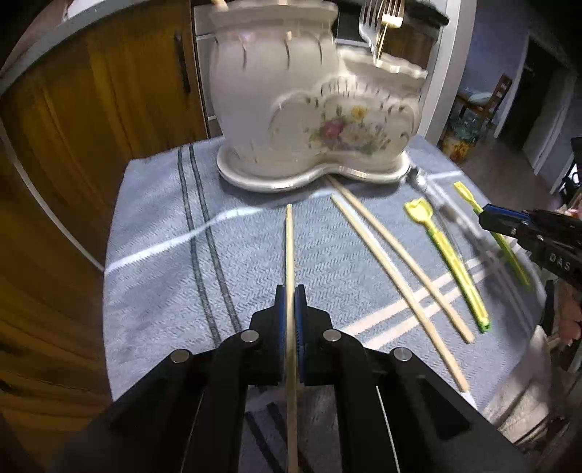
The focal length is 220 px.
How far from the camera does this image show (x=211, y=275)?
0.474 ft

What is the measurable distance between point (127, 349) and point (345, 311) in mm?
149

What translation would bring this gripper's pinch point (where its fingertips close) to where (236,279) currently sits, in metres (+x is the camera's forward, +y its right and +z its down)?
(0.014, -0.034, -0.008)

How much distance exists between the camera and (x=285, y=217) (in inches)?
6.82

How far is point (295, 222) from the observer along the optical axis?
17.5 centimetres

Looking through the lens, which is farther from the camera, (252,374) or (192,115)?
(192,115)

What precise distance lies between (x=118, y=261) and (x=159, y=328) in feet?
0.24

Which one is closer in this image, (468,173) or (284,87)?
(284,87)

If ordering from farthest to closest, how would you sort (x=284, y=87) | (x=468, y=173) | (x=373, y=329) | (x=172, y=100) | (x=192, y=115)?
(x=468, y=173) > (x=192, y=115) > (x=172, y=100) > (x=373, y=329) > (x=284, y=87)

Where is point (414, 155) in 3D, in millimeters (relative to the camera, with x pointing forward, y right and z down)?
(247, 165, -110)

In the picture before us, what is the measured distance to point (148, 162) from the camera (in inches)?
8.68

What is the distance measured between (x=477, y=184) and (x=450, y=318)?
1.56 m

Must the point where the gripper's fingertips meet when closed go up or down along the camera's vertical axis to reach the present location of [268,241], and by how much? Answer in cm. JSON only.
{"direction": "up", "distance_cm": 3.3}

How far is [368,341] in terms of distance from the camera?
12.3 centimetres

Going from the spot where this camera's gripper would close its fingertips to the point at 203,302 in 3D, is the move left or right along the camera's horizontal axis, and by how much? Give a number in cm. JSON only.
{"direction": "left", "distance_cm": 5.4}

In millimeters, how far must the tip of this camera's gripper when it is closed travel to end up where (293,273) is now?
18

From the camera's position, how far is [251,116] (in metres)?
0.12

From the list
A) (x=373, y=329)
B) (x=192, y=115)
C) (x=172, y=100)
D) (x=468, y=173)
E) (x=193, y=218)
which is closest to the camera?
(x=373, y=329)

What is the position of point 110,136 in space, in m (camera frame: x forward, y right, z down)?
(0.326, -0.381, -0.219)

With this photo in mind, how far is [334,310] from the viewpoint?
0.14m

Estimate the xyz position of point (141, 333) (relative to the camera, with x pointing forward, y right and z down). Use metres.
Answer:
(0.115, -0.097, 0.062)

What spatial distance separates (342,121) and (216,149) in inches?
5.73

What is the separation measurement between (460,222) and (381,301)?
0.14 meters

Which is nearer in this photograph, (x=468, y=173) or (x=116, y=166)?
(x=116, y=166)

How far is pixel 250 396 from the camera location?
0.335 feet

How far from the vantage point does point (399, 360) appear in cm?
6.3

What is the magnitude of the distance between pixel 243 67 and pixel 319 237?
0.13 m
